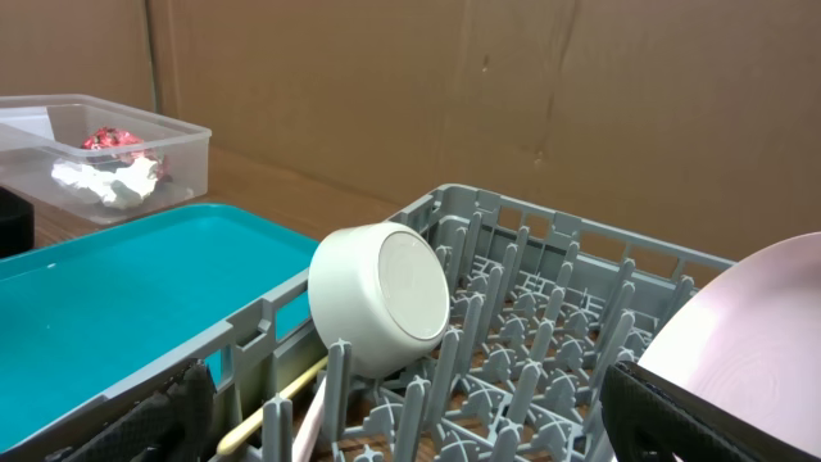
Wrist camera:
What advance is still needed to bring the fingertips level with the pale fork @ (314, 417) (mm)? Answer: Roughly 117 mm
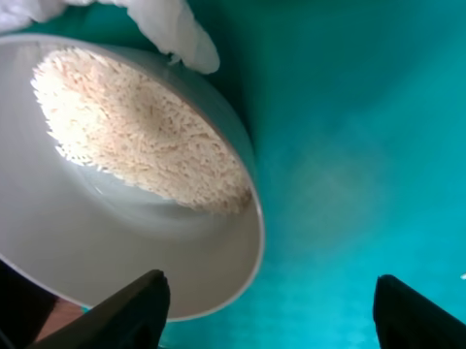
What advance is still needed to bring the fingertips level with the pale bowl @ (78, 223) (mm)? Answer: Roughly 53 mm
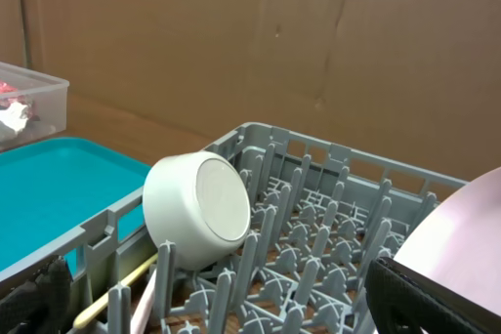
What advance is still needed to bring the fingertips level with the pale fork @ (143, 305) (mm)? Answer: Roughly 112 mm
